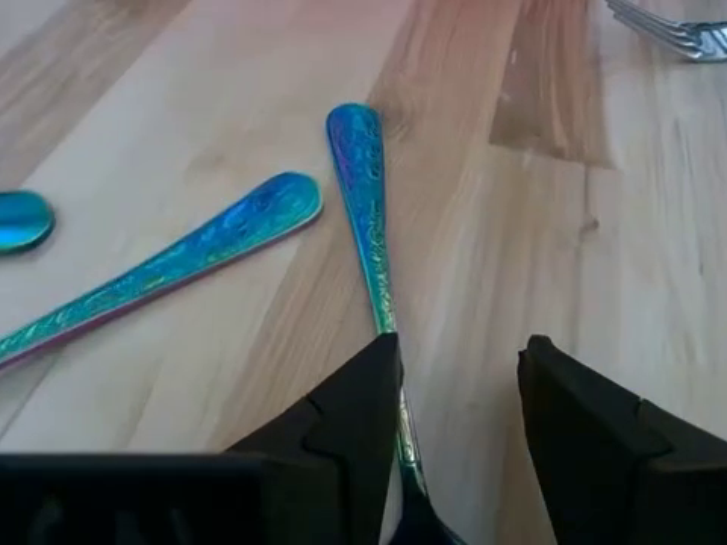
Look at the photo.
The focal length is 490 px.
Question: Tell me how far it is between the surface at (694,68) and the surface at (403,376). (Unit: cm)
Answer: About 15.4 cm.

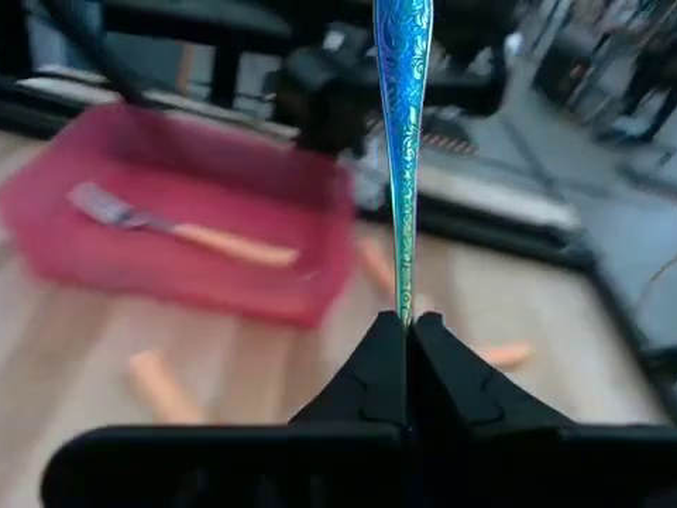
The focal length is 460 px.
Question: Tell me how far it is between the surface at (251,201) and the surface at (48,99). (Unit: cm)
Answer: About 25.5 cm.

